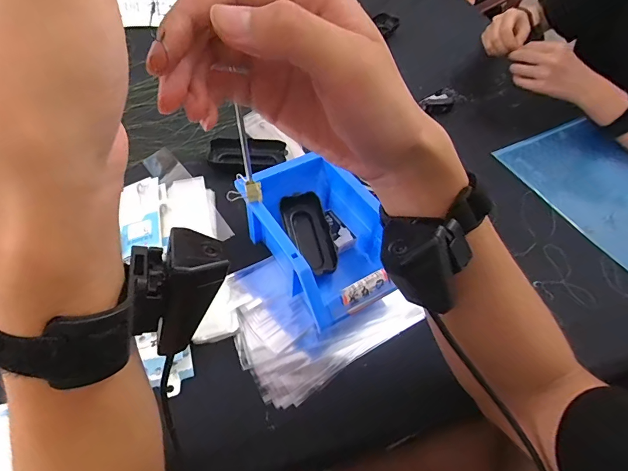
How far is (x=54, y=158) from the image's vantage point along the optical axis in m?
0.10

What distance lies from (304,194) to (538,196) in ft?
1.20

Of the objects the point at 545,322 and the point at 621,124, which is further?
the point at 621,124

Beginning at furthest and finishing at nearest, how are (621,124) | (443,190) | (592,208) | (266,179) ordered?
1. (621,124)
2. (592,208)
3. (266,179)
4. (443,190)

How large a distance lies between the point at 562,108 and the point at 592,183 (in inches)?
5.48

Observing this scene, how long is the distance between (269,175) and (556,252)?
39.4 centimetres

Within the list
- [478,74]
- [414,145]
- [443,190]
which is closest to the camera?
[414,145]

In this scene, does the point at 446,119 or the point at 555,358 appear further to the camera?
the point at 446,119

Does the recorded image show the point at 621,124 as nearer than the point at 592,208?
No

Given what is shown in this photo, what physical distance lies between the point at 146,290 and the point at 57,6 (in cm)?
11.7

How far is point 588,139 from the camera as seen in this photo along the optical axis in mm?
664

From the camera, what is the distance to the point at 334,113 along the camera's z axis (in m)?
0.18

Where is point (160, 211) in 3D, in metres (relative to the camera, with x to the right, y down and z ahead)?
(-0.192, -0.030, 0.454)

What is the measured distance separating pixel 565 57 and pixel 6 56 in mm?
734

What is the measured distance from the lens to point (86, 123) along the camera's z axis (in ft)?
0.33

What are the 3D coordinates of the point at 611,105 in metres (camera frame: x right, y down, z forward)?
(0.478, -0.210, 0.644)

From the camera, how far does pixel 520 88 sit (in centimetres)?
68.7

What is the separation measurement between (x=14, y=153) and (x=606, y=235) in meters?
0.67

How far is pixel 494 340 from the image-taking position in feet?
0.98

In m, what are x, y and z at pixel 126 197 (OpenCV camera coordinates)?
(-0.238, -0.048, 0.460)

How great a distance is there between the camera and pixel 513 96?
2.309 ft

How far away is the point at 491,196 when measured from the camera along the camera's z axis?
558mm

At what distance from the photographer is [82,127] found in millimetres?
101
